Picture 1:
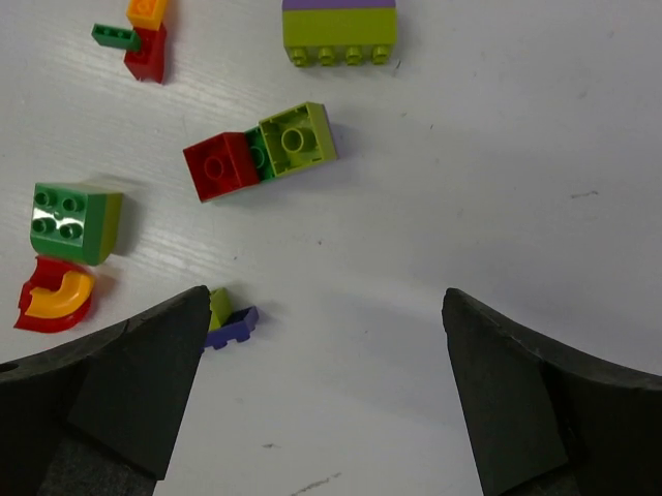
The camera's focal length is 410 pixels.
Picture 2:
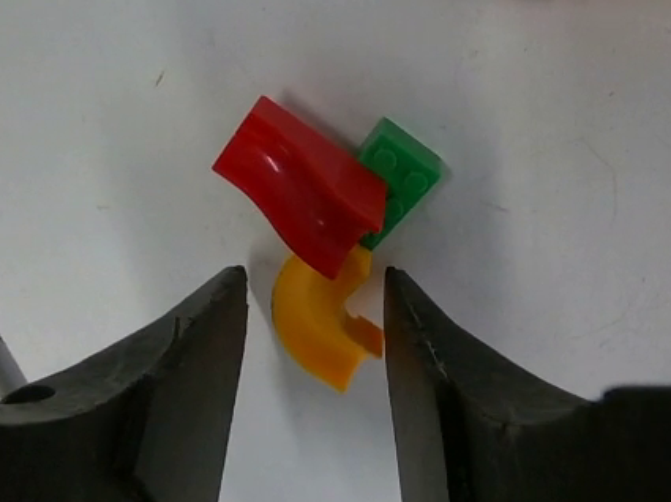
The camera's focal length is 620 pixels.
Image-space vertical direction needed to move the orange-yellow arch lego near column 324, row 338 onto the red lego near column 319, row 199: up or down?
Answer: up
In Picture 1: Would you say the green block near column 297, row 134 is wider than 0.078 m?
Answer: no
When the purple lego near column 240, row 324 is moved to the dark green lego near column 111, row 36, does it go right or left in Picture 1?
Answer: left
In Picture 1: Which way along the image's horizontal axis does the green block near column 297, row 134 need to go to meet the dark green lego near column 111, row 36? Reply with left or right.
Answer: left
